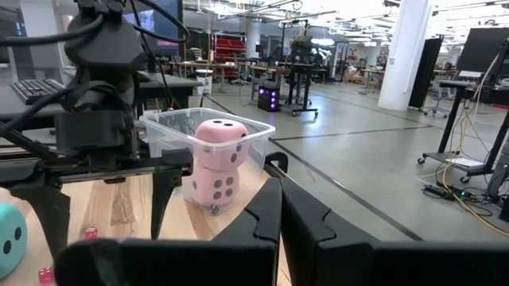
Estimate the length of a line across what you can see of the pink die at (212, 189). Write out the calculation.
True size ≈ 9.1 cm
Opposite edges: (191, 187), (236, 192)
Size in pixels = √((236 − 191)² + (192 − 187)²) = 45 px
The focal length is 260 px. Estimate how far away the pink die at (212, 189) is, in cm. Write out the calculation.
Depth = focal length × true size / size in pixels = 260 × 9.1 / 45 = 52.6 cm
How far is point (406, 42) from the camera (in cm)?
529.1
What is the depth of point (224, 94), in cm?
622.0
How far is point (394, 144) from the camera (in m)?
3.723
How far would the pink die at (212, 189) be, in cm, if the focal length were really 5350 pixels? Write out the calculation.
Depth = focal length × true size / size in pixels = 5350 × 9.1 / 45 = 1081.9 cm
